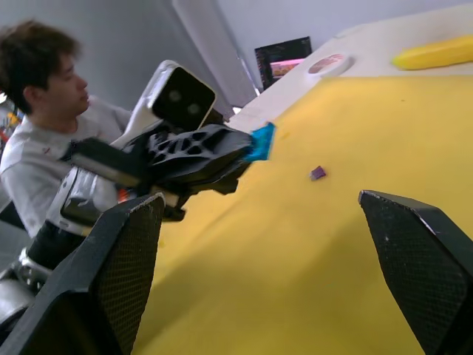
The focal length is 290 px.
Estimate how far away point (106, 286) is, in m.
0.060
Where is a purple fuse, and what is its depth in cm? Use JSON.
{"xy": [317, 174], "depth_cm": 35.6}
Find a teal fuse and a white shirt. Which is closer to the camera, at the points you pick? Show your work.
Teal fuse: at (262, 143), depth ≈ 12.3 cm
White shirt: at (33, 171), depth ≈ 74.4 cm
Comparison: 12.3 < 74.4
Closer to the camera: teal fuse
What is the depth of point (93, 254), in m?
0.062
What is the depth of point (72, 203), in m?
0.240
